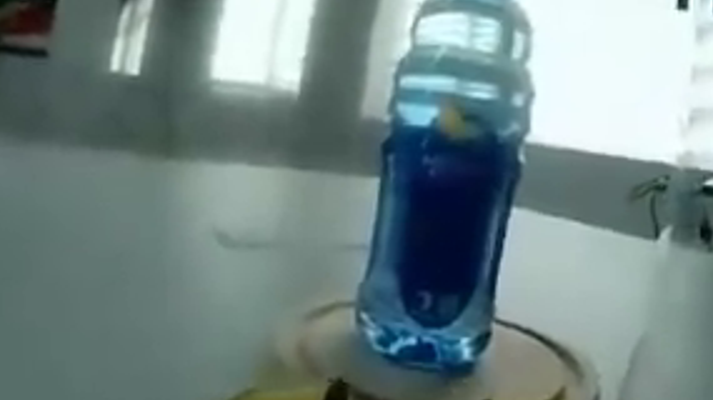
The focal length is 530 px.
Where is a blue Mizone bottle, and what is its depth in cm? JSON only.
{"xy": [461, 81], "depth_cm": 22.7}
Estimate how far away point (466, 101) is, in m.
0.227
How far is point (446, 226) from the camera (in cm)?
23.5
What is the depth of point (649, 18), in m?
1.461
